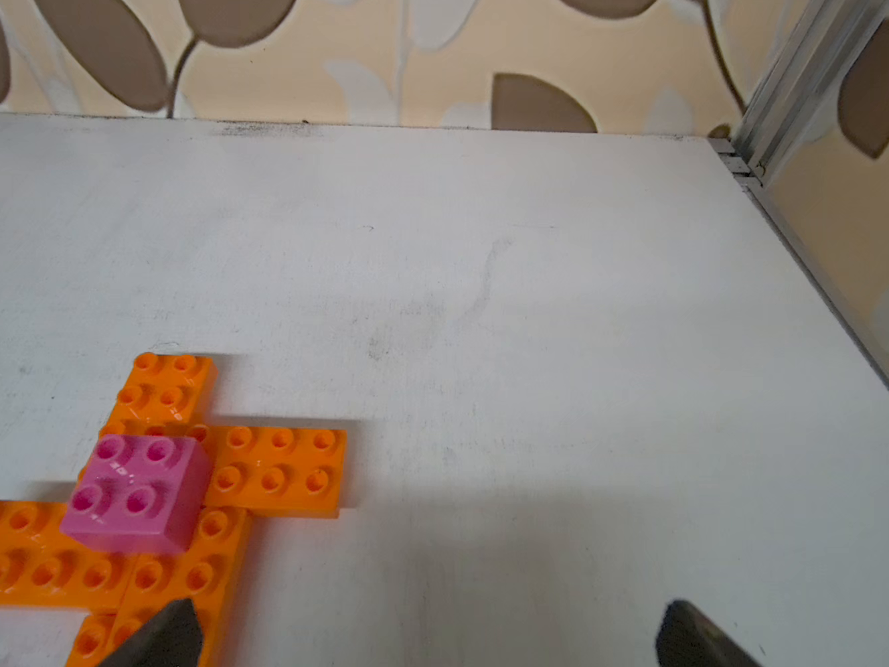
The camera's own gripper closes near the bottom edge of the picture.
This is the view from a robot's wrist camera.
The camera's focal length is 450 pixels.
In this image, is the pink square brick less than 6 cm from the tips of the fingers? nope
